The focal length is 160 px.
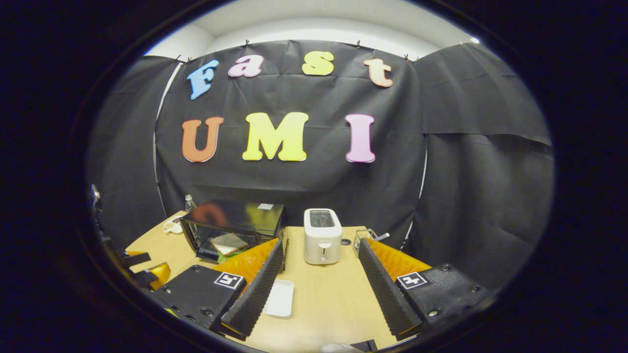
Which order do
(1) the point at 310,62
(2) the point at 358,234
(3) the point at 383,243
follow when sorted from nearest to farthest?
1. (2) the point at 358,234
2. (1) the point at 310,62
3. (3) the point at 383,243

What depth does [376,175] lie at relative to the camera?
0.834 meters

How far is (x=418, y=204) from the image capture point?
847 millimetres

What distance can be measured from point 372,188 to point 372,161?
0.573ft

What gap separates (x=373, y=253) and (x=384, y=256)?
0.010 m

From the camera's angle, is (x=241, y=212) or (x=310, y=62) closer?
(x=241, y=212)

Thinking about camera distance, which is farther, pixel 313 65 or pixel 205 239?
pixel 313 65

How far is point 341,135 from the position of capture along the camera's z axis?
798 mm

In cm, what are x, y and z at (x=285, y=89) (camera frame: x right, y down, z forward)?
(-16.9, -57.8, 74.9)

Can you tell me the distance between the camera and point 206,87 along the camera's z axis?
654 millimetres

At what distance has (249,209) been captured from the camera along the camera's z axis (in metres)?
0.529

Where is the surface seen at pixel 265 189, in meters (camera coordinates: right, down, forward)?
(-0.272, 0.057, 0.827)

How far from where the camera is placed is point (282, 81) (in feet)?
2.414

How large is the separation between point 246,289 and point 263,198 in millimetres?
812

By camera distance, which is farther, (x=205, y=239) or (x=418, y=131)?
(x=418, y=131)

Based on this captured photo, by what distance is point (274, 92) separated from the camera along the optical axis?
75.0 cm

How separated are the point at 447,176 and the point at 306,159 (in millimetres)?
773

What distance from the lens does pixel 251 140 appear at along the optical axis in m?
0.787

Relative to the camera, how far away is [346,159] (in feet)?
2.669

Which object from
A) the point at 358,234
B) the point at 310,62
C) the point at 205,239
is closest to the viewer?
the point at 205,239

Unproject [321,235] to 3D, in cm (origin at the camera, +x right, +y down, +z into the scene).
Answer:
(1.9, 20.1, 47.3)

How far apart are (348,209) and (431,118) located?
806 mm

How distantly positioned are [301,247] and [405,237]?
0.779 m
